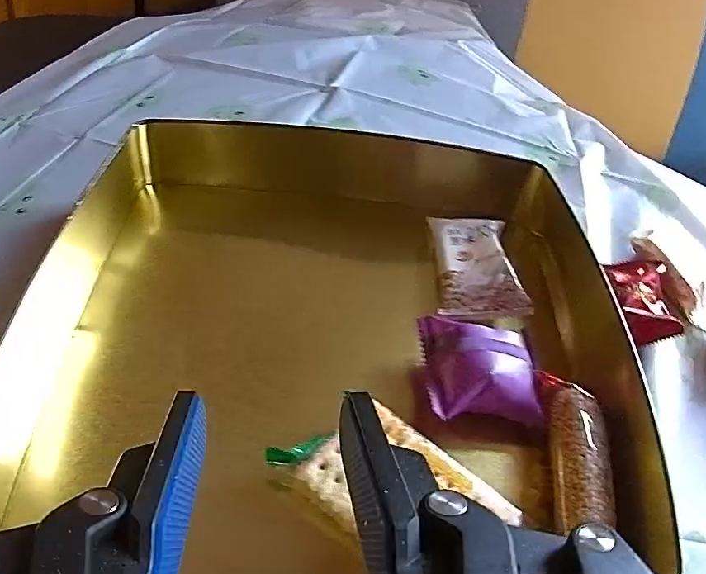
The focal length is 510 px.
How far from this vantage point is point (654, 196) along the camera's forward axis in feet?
1.351

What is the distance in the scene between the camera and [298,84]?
1.478ft

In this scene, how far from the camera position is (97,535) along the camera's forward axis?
0.065 metres

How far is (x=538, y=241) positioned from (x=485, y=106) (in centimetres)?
21.0

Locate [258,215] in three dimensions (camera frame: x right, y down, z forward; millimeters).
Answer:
(-59, -45, 313)

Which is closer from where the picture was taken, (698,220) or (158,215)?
(158,215)

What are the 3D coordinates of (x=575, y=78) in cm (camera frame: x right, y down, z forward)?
(46.3, -40.5, 89.3)

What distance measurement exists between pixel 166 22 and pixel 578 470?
2.118 ft

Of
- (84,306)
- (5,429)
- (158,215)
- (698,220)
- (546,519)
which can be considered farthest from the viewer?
(698,220)

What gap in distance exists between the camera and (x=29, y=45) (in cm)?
50.9

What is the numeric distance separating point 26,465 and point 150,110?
323 millimetres

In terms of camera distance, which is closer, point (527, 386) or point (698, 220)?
point (527, 386)

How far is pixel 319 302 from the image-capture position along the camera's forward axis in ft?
0.895

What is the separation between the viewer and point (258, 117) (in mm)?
403

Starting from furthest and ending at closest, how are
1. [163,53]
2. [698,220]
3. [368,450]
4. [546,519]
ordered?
[163,53], [698,220], [546,519], [368,450]

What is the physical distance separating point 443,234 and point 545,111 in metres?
0.292

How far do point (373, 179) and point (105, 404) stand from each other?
0.213 meters

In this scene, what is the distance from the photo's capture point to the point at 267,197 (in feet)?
1.068

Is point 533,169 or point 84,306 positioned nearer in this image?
point 84,306

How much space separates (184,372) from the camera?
9.09 inches

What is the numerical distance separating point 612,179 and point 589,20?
621 mm

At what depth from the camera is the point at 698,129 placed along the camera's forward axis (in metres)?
0.850

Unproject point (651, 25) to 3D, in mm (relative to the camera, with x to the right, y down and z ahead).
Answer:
(612, -496, 780)
